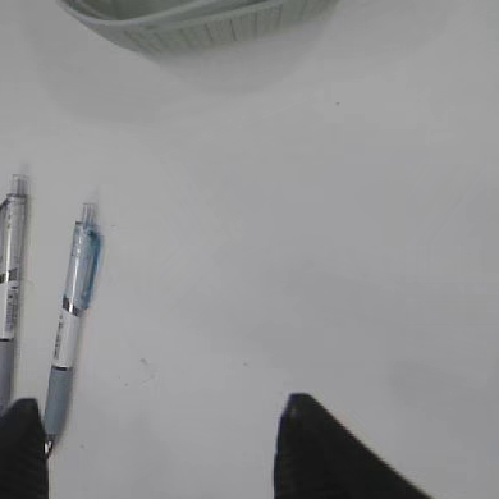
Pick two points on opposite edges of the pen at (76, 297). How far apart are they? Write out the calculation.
Physical size ≈ 14.5 cm
Edge pixels: (52, 449), (92, 205)
Size in the image = √((92 - 52)² + (449 - 205)²) = 247 px
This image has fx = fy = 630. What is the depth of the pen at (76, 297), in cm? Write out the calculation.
Depth = focal length · physical size / size in the image = 630 · 14.5 / 247 = 37.0 cm
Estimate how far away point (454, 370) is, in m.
0.329
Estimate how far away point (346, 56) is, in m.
0.329
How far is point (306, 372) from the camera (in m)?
0.343
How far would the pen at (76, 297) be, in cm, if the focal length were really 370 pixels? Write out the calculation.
Depth = focal length · physical size / size in the image = 370 · 14.5 / 247 = 21.7 cm
